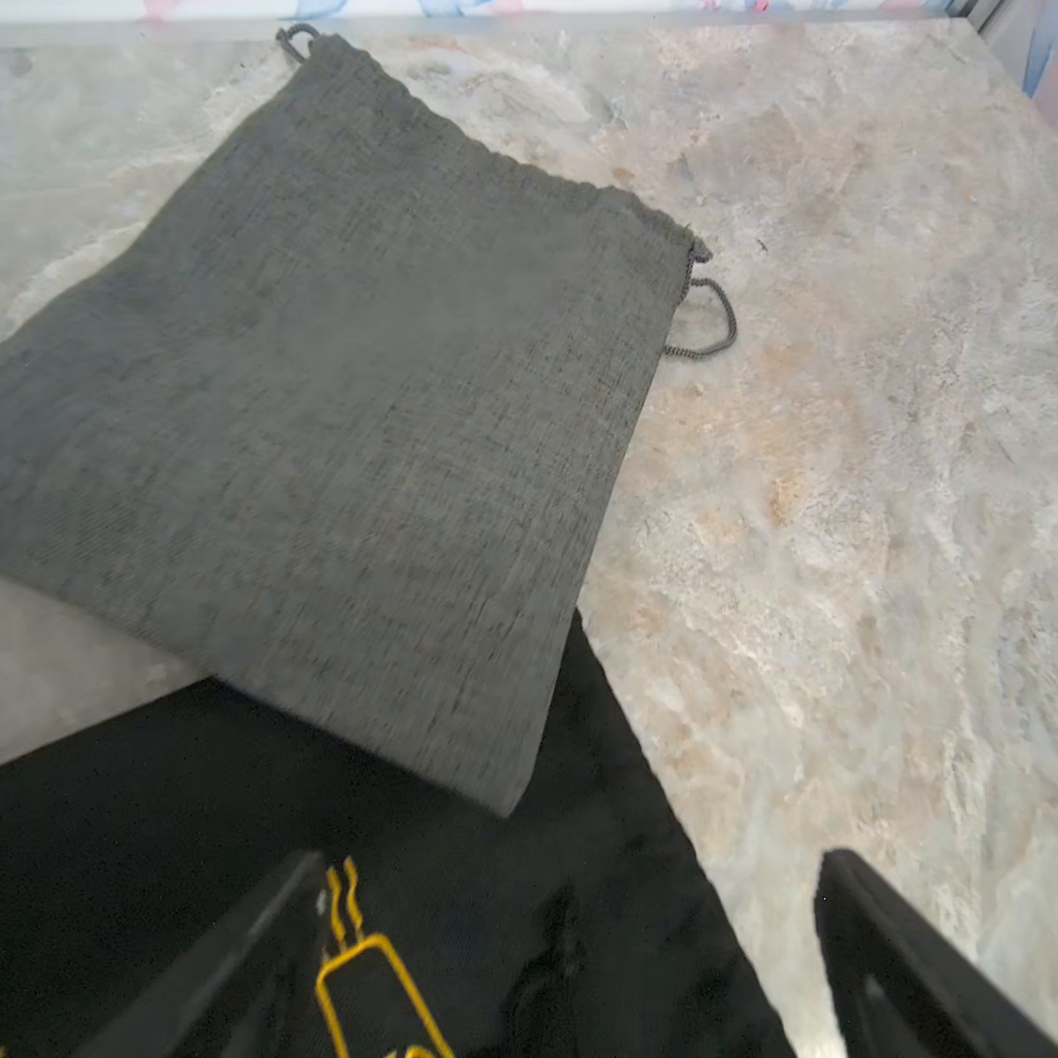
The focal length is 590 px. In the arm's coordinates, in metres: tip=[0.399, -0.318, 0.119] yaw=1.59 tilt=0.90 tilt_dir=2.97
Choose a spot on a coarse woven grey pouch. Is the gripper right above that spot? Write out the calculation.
Coarse woven grey pouch: pixel (289, 446)
Where the gripper would land: (501, 847)
Error right in the picture ≈ -0.077 m
Error up in the picture ≈ 0.112 m
Picture right, in the arm's axes = (cos(yaw), sin(yaw)) = (cos(1.59), sin(1.59)) = (-0.019, 1.000)
Picture up, in the arm's axes = (-sin(yaw), cos(yaw)) = (-1.000, -0.019)
Move = error right × picture right + error up × picture up = -0.077 × (-0.019, 1.000) + 0.112 × (-1.000, -0.019) = (-0.111, -0.079) m
Target = tip + move = (0.399, -0.318) + (-0.111, -0.079) = (0.288, -0.397) m
Distance to move = √((-0.111)² + (-0.079)²) = 0.136 m
Lined up (within 0.02 m)? 0.136 ≥ 0.02, so no
